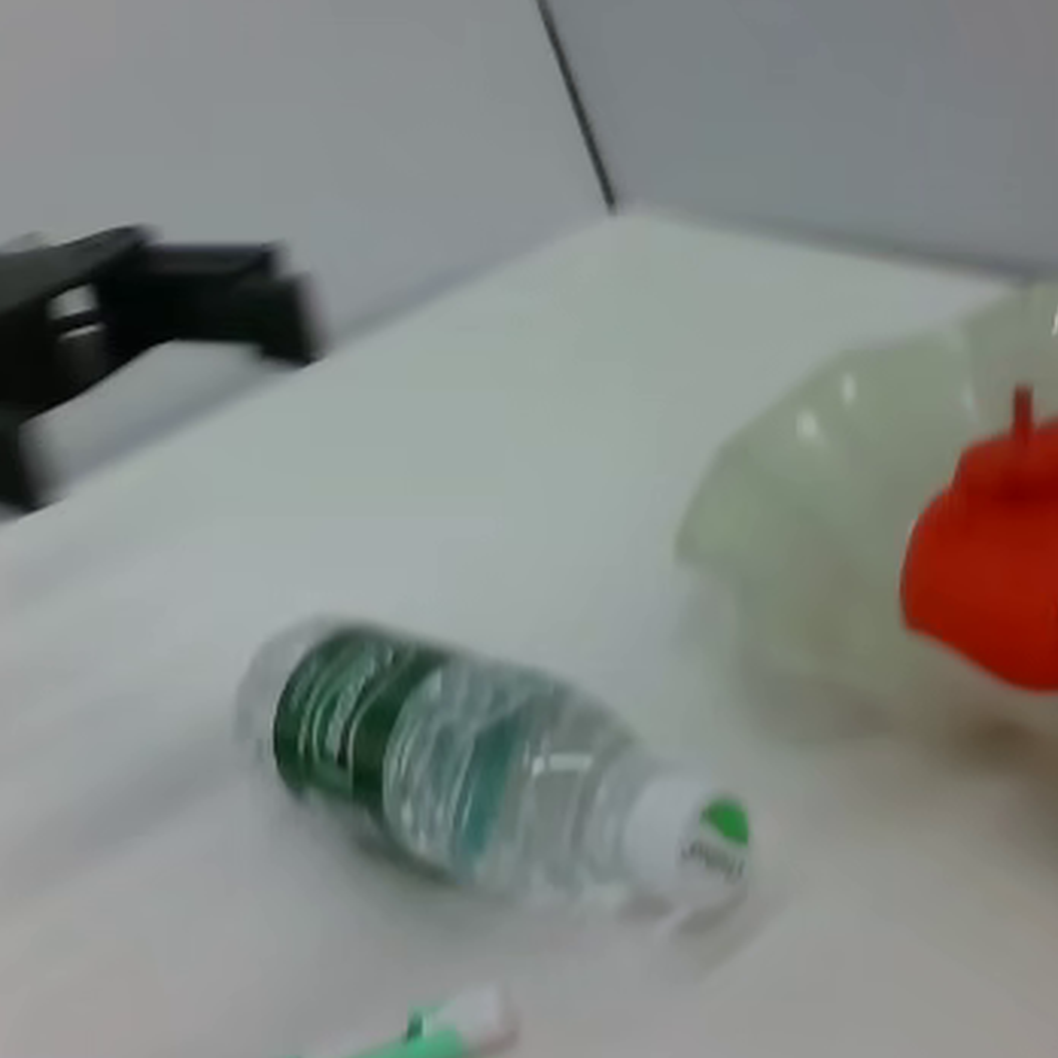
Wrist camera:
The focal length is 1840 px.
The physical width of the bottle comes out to 0.060 m.
